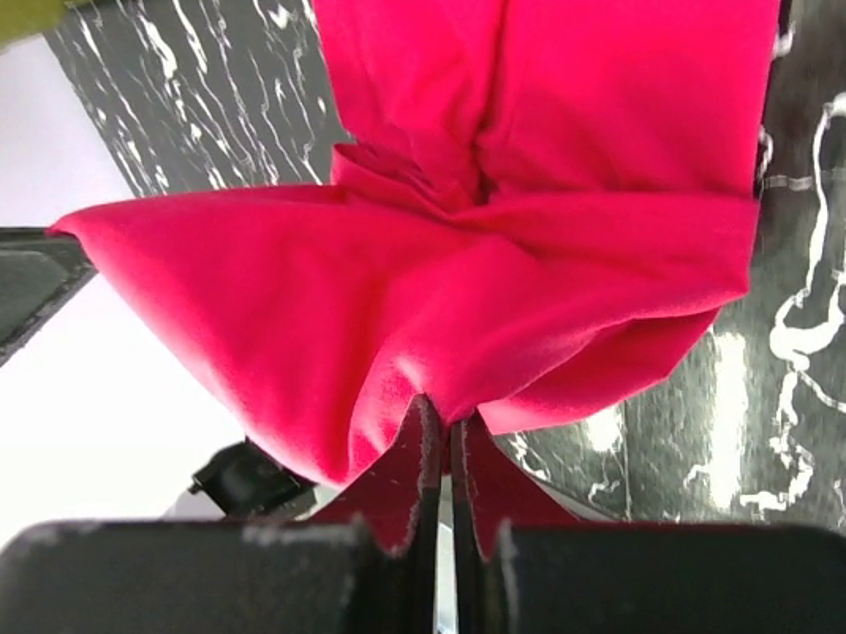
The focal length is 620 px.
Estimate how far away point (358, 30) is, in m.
0.246
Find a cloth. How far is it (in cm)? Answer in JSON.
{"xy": [527, 237], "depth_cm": 23.3}
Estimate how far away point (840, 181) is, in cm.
19.0
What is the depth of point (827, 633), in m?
0.030
